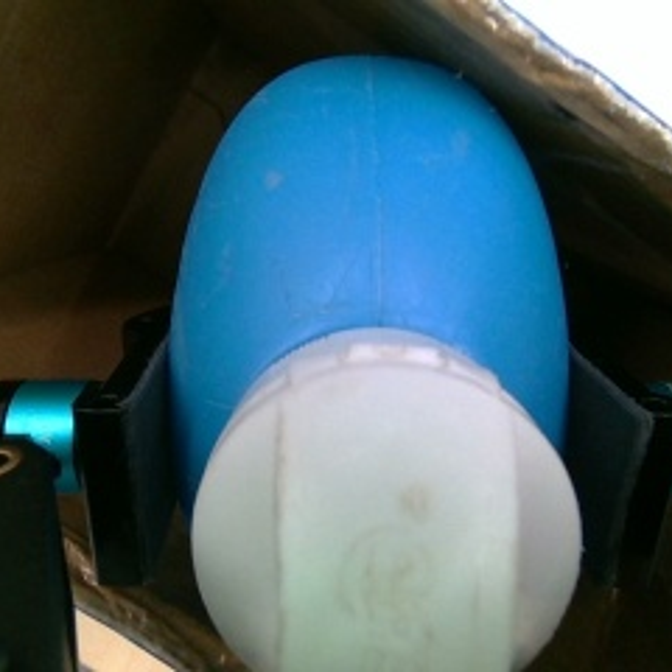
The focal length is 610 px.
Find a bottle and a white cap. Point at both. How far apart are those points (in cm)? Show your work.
Bottle: pixel (368, 343), depth ≈ 6.3 cm
White cap: pixel (387, 516), depth ≈ 5.5 cm
Gap across the image ≈ 1.6 cm
Depth gap = 6.3 − 5.5 = 0.8 cm
Distance = √(gap across the image² + depth gap²) = √(1.6² + 0.8²) = 1.8 cm
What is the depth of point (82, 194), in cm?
18.9
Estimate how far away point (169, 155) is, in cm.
23.3
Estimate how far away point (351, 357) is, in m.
0.062
